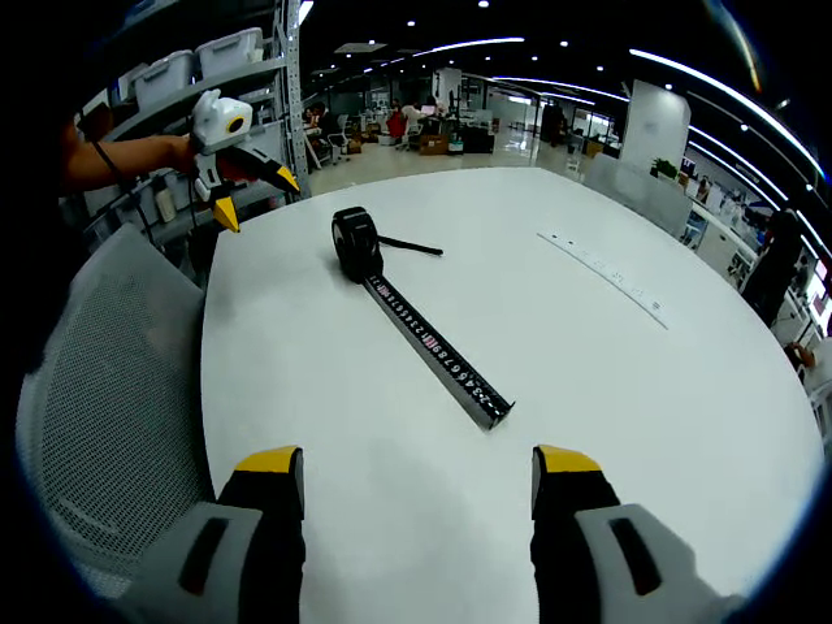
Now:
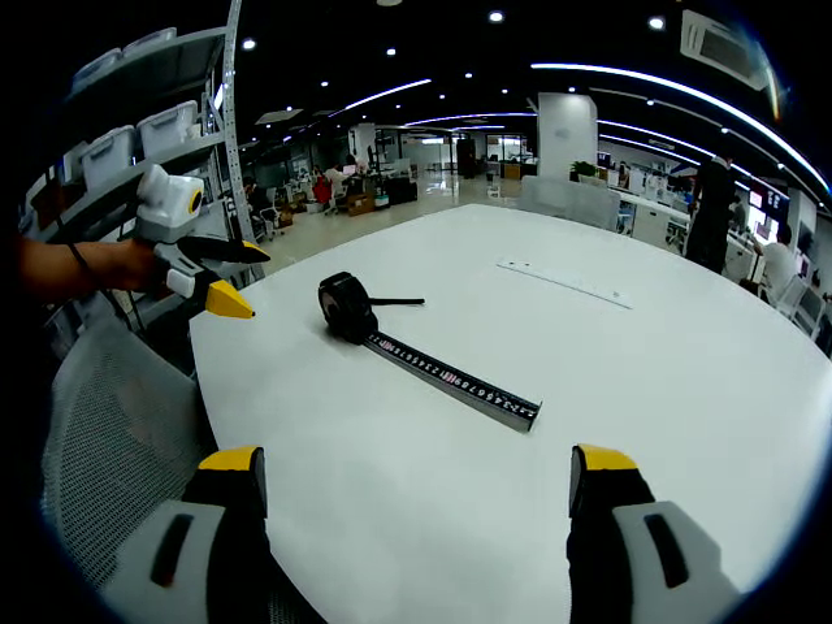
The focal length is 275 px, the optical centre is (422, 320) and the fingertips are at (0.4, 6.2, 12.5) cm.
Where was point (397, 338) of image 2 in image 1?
[395, 285]
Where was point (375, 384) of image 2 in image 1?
[360, 329]
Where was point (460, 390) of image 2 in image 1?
[435, 360]
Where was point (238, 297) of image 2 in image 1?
[232, 215]
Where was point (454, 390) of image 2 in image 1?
[429, 357]
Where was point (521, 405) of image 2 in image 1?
[492, 397]
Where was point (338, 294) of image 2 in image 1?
[346, 228]
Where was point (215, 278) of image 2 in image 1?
[223, 195]
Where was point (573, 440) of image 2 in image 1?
[538, 441]
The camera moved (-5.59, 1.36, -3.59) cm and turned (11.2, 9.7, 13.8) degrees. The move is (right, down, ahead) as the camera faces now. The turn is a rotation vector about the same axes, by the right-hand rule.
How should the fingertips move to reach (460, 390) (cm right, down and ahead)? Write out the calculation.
Match in image 1: (435, 360)
Lens distortion: small
With the camera's turn undone = (435, 360) rotated by (-11.2, -9.7, -13.8) degrees = (404, 418)
Parallax in x = 404 - 460 = -56 px
Pixels from centre = 404 - 422 = -18 px
Depth = (focal length · move right - pixels from centre · move ahead) / parallax = (275 · (-5.59) - (-18) · (-3.59)) / (-56) = (-1537.25 - 64.62) / (-56) = -1601.87 / (-56) = 28.6 cm
Right of the camera ≈ 4.1 cm
Down from the camera ≈ 7.5 cm
From the fingertips = (right, down, depth) - fingertips = (4.1, 7.5, 28.6) - (0.4, 6.2, 12.5) = (3.7, 1.3, 16.1) cm
Is that point where the fingertips would close? no
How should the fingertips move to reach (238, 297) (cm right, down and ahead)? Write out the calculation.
Match in image 1: (232, 215)
Lens distortion: too large to triangulate
Depth by eye ≈ 21.3 cm
Right of the camera ≈ -17.0 cm
Down from the camera ≈ -2.2 cm
From the fingertips = (right, down, depth) - fingertips = (-17.0, -2.2, 21.3) - (0.4, 6.2, 12.5) = (-17.4, -8.4, 8.8) cm
Is that point where the fingertips would close? no
